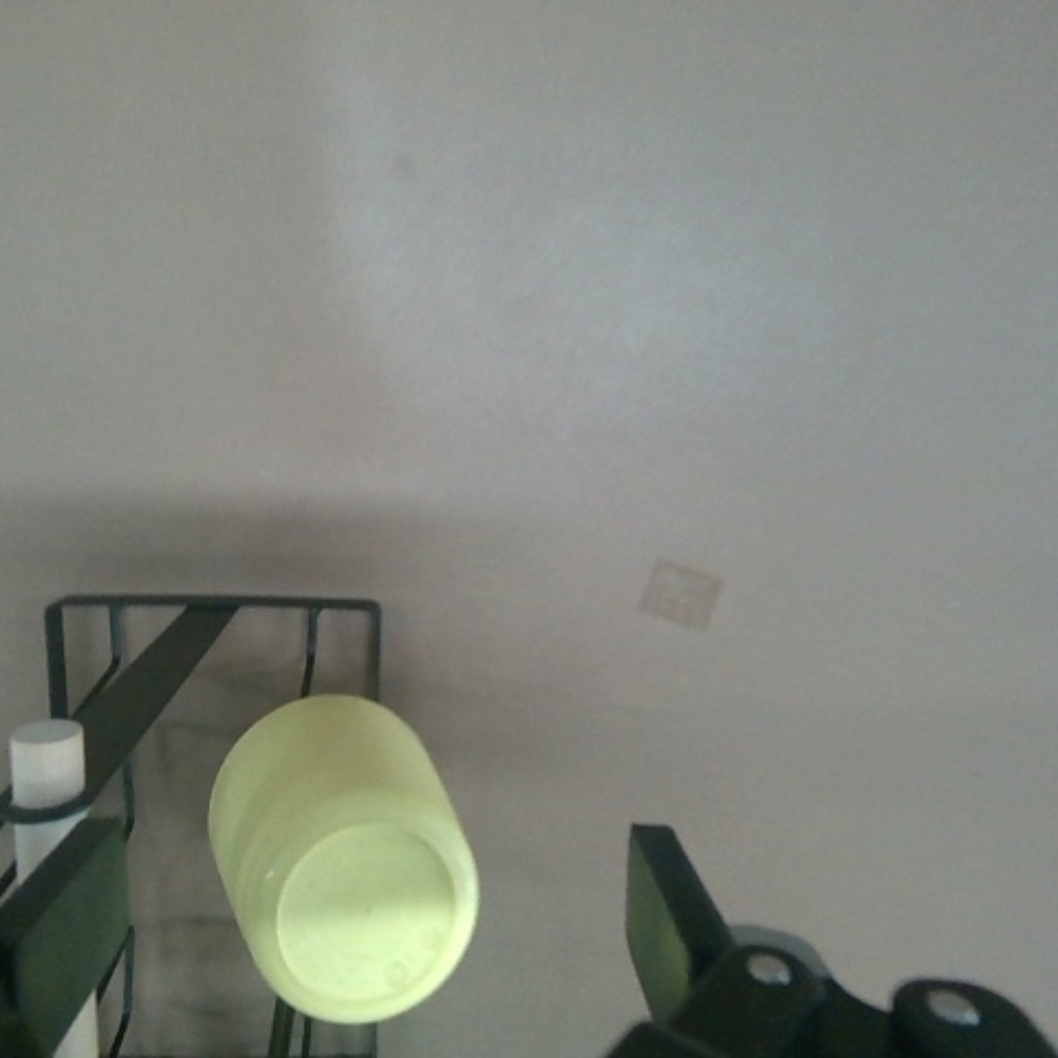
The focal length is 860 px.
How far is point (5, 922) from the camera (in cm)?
11.4
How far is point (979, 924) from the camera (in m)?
0.376
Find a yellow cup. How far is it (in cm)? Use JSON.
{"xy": [351, 851], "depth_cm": 20.2}
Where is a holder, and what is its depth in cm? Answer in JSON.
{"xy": [206, 629], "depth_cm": 30.3}
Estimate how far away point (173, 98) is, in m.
0.310
